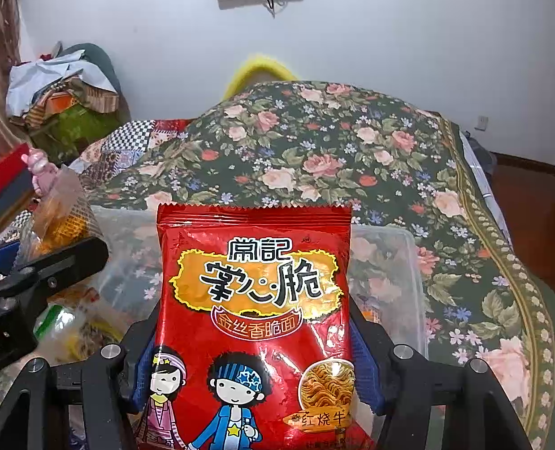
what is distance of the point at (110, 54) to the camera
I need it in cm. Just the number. 121.5
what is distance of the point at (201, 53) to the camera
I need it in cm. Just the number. 123.1
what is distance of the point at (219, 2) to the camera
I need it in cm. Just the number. 102.6
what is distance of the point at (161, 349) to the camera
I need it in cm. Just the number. 7.7
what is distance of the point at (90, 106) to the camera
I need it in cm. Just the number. 118.9
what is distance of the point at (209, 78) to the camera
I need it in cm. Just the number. 133.3
